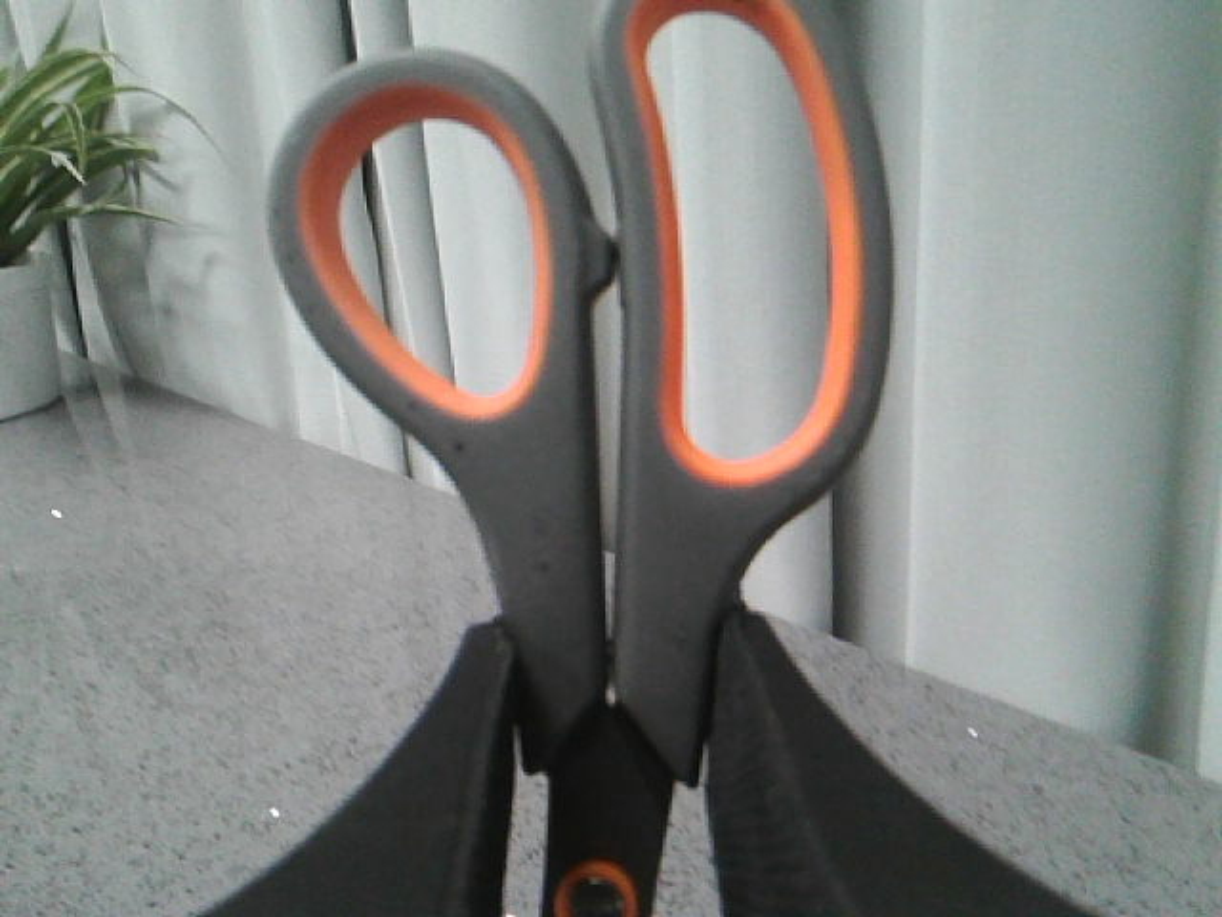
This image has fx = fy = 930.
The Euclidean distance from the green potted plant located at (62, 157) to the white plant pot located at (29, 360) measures 20.2 cm.
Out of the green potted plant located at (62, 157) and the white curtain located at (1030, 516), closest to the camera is the white curtain.
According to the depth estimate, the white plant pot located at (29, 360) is 83.9 cm from the camera.
